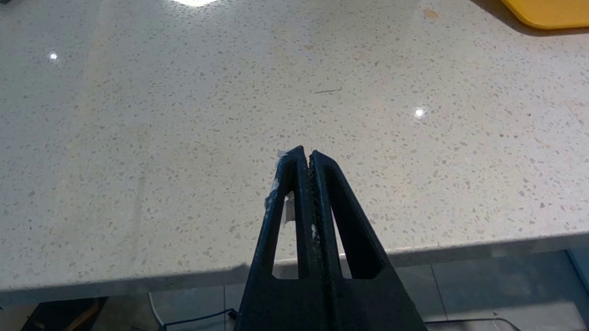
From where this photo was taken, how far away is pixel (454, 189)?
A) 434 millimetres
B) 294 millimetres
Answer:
B)
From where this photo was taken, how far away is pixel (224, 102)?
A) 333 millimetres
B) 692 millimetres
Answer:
A)
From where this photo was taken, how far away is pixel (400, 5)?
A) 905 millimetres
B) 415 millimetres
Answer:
B)
